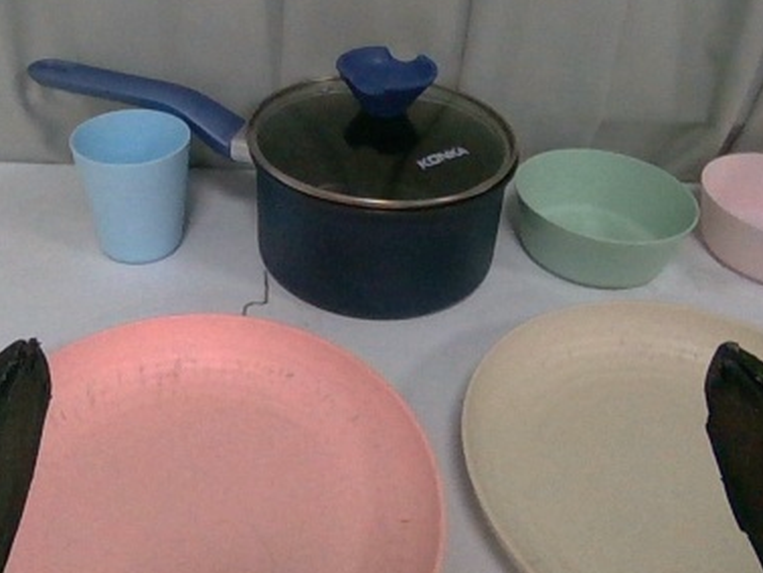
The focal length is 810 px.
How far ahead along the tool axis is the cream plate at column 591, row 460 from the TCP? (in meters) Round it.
0.20 meters.
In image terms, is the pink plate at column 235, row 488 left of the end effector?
Yes.
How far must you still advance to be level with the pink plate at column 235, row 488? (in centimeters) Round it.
18 centimeters.
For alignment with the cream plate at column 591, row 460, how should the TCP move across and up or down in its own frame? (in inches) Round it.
Right 6 inches / down 10 inches.
